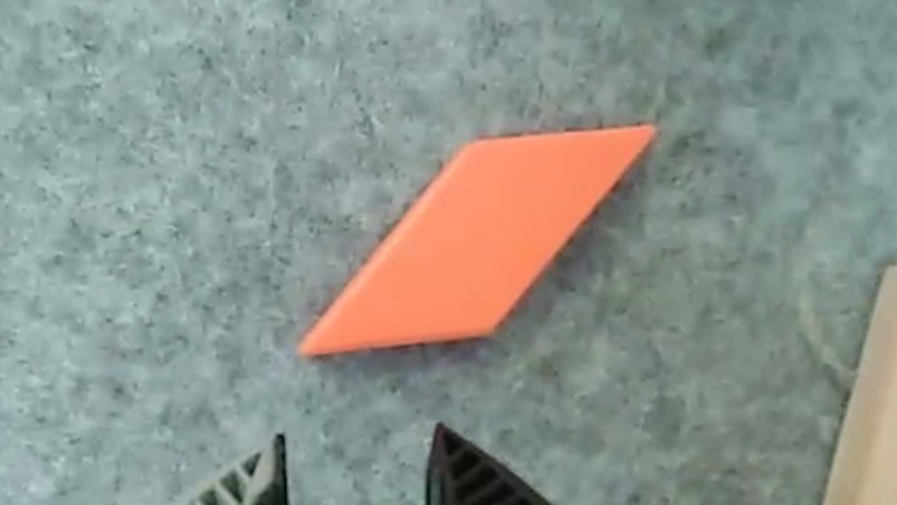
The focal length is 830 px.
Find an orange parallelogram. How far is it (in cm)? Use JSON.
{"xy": [479, 235], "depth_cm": 14.9}
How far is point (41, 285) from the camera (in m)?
0.153
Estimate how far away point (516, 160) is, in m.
0.147
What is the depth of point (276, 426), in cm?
15.8
